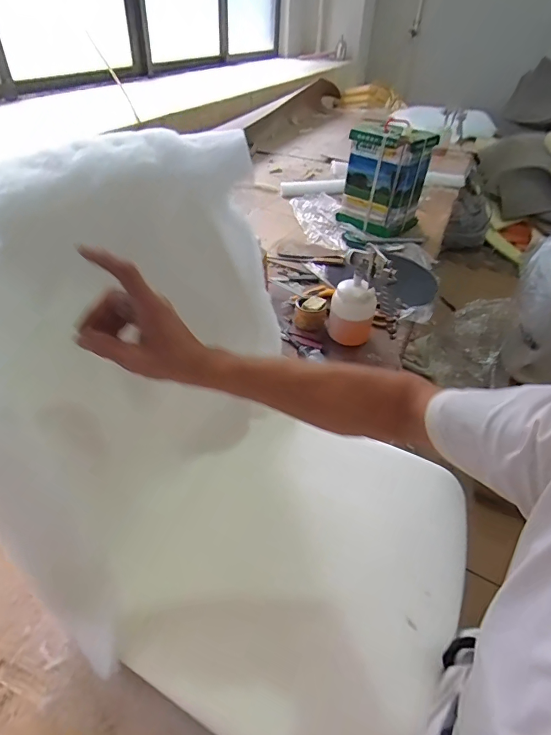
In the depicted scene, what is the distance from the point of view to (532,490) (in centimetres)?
30.6

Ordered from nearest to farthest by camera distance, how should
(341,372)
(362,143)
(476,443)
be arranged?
(476,443), (341,372), (362,143)

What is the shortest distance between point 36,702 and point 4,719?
0.035 m

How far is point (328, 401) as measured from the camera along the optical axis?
0.443 meters

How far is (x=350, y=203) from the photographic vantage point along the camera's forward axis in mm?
1536

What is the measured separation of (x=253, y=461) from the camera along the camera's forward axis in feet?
2.389

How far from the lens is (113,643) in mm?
498

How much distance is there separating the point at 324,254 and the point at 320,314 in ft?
1.282

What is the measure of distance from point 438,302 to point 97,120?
6.614 feet

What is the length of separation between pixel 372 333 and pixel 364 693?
78.2cm

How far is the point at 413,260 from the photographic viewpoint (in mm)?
1398

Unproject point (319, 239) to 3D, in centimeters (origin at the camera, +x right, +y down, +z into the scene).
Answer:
(15.2, -44.5, 145.7)

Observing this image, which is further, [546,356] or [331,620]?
[546,356]

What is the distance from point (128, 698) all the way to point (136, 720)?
0.025 m

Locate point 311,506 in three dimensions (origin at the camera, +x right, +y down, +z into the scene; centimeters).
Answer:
(6.1, 23.9, 72.3)

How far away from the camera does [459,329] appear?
7.073 ft

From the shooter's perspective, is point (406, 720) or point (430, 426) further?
point (406, 720)

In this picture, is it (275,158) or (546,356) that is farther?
(275,158)

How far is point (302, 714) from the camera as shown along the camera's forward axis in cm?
46.5

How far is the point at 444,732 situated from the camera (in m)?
0.405

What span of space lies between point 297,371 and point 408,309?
0.812 meters

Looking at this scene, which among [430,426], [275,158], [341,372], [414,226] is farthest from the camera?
[275,158]

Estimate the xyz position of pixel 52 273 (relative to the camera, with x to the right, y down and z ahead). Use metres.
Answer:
(-0.241, -0.102, 0.451)
